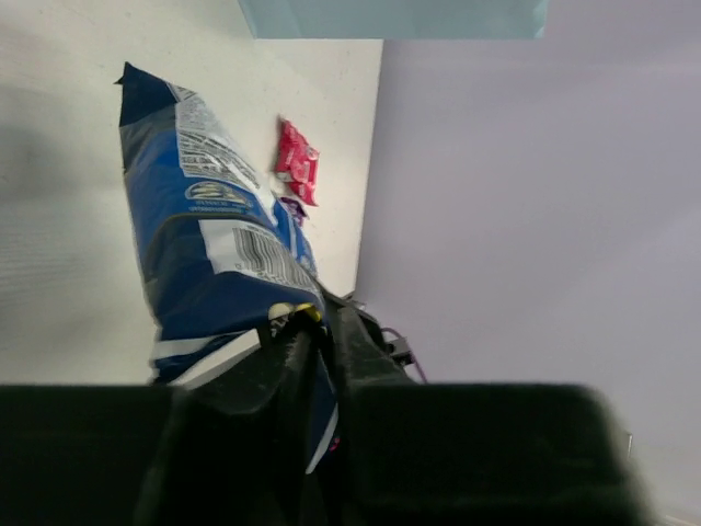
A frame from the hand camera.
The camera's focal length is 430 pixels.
Q1. depth of the point at (681, 492)
Answer in millimetres. Tell me briefly.
A1. The distance from the camera to the point at (681, 492) is 783 millimeters.

Q2. depth of the point at (217, 219)
Answer in millimetres. Tell me briefly.
A2. The distance from the camera to the point at (217, 219) is 136 millimeters.

Q3. depth of the point at (436, 183)
Answer in millimetres. Tell me briefly.
A3. The distance from the camera to the point at (436, 183) is 846 millimeters.

Q4. depth of the point at (449, 364)
Answer in millimetres. Tell me briefly.
A4. The distance from the camera to the point at (449, 364) is 891 millimeters.

Q5. depth of the point at (425, 354)
Answer in millimetres. Tell me briefly.
A5. The distance from the camera to the point at (425, 354) is 905 millimeters.

Q6. depth of the point at (692, 204)
Answer in millimetres. Tell me briefly.
A6. The distance from the camera to the point at (692, 204) is 712 millimeters.

Q7. What's the camera depth reading for the point at (645, 192)? Answer in millimetres. Tell me briefly.
A7. In this image, the depth of the point at (645, 192) is roughly 733 millimeters.

